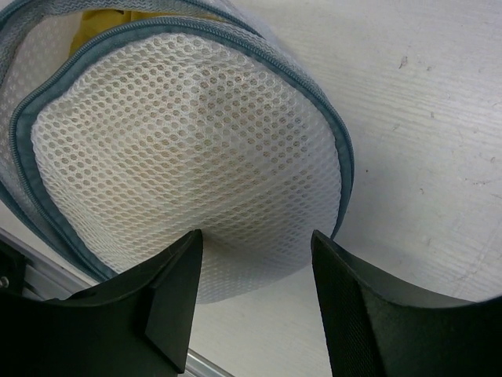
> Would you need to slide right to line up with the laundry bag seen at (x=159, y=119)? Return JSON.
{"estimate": false}
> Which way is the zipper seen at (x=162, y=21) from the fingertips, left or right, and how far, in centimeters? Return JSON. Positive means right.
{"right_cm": -3.3}
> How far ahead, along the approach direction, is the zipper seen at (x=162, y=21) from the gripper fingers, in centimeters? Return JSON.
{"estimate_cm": 3.6}
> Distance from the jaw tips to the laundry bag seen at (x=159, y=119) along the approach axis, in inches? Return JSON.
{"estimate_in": 0.7}
